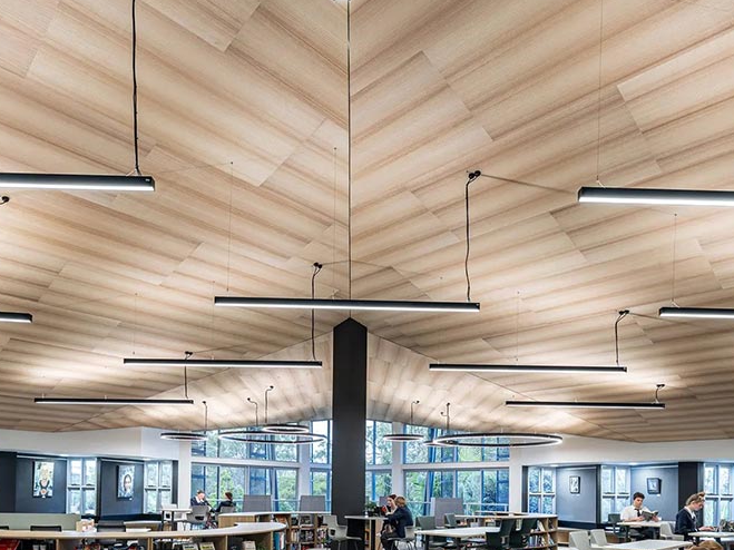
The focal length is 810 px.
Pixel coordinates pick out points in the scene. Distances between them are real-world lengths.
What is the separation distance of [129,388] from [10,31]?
11.7 m

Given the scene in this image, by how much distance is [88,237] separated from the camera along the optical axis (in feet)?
32.4

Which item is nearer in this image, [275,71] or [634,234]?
[275,71]

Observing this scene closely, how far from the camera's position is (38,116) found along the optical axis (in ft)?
23.9

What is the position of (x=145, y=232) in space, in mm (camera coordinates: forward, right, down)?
(9922, -2714, -524)

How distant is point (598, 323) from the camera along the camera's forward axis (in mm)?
12731

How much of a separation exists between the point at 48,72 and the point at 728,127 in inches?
235

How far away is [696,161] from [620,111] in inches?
46.2

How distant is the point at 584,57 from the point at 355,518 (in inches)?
379

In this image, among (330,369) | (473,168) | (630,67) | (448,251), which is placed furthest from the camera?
(330,369)

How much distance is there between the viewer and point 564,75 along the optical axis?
271 inches

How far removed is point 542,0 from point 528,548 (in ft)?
34.3

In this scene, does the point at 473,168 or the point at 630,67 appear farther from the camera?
the point at 473,168

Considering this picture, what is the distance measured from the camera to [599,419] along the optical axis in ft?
62.5

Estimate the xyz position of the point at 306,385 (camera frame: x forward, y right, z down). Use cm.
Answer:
(1832, -136, 251)

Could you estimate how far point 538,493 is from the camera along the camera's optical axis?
23.6 metres

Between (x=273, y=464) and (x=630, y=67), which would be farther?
(x=273, y=464)

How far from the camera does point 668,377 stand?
14.7m

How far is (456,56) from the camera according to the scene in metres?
6.76

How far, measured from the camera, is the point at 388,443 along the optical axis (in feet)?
92.0

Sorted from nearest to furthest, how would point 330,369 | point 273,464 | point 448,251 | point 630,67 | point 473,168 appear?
point 630,67 < point 473,168 < point 448,251 < point 330,369 < point 273,464

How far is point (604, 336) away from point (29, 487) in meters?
14.1

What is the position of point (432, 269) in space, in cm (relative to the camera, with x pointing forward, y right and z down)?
(1161, 94, -7)
